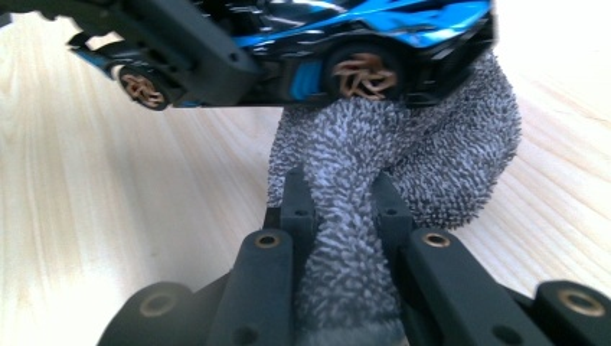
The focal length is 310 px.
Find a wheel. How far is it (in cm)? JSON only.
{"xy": [363, 69], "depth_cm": 9.3}
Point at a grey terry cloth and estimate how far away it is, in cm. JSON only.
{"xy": [441, 147], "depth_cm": 10.4}
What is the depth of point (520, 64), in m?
0.207
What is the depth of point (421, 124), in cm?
9.5
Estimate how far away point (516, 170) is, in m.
0.172
